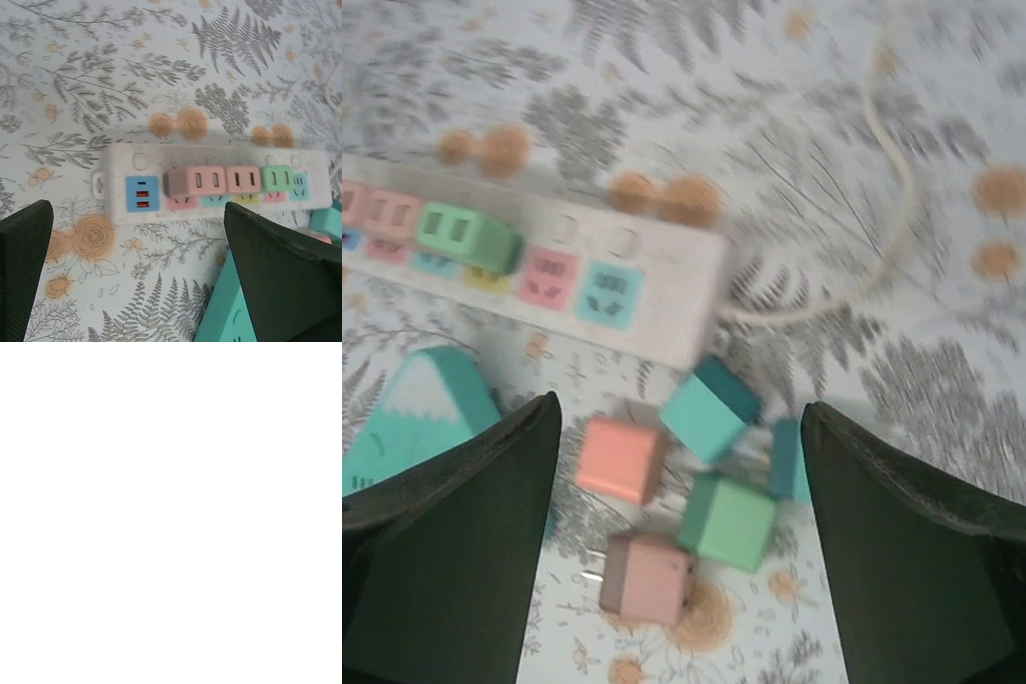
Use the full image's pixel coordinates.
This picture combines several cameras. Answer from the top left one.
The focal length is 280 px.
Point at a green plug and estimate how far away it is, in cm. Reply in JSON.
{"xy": [276, 178], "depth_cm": 27.0}
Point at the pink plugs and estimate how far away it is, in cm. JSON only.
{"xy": [207, 180], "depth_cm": 24.2}
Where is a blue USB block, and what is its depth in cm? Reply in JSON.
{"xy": [142, 193], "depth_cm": 26.8}
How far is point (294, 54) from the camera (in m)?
0.416
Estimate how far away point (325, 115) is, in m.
0.425
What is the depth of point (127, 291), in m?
0.282
